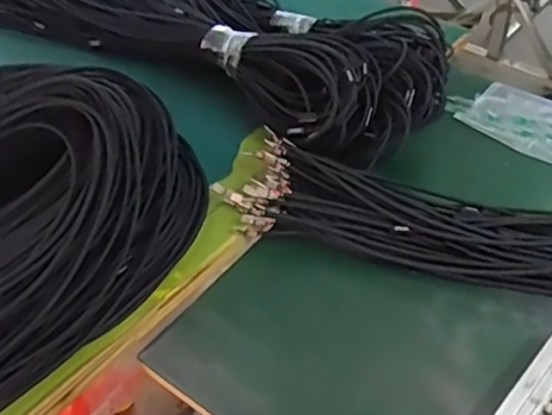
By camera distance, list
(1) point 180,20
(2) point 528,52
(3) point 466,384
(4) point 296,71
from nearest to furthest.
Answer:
(3) point 466,384 < (4) point 296,71 < (1) point 180,20 < (2) point 528,52

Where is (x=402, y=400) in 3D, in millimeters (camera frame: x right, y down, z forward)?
(90, 137, 466)

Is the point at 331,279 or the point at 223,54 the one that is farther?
the point at 223,54

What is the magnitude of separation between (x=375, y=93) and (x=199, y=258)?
0.233 meters

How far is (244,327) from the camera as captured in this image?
0.515 metres

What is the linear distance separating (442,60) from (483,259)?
0.763 ft

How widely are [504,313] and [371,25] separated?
1.027 ft

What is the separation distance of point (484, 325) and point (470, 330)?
11 mm

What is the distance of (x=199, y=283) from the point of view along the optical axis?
541 mm

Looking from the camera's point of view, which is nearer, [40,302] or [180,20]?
[40,302]

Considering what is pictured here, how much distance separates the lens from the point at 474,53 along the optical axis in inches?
77.31

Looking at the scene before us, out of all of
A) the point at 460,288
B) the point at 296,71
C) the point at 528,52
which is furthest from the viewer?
the point at 528,52

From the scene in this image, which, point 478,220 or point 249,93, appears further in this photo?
point 249,93

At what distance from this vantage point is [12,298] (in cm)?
46.9

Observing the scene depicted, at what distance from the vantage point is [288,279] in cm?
54.5

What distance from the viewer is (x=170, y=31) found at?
757 millimetres

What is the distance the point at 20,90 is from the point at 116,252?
0.658 feet

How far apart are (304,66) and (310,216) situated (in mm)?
152

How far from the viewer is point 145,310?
514mm

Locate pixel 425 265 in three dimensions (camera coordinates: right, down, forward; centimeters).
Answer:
(12.6, 4.8, 54.5)

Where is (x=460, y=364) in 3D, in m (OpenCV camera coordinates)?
(0.135, 0.115, 0.479)

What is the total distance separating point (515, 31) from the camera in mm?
1976

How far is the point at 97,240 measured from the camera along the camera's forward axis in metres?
0.493
